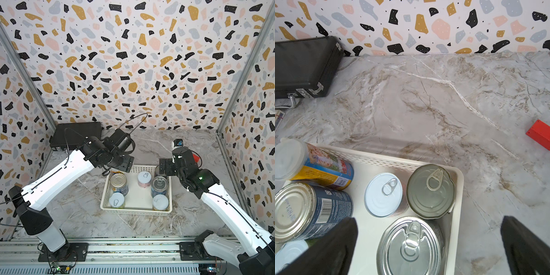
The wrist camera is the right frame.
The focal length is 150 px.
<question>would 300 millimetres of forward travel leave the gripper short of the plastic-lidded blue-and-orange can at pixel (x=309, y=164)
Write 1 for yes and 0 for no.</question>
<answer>0</answer>
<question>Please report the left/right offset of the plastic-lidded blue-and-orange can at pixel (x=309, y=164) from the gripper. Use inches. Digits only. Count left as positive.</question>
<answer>+8</answer>
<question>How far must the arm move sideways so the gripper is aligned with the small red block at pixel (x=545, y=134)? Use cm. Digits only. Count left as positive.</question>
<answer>-24</answer>
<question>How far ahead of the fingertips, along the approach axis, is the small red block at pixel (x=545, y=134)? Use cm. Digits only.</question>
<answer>23</answer>
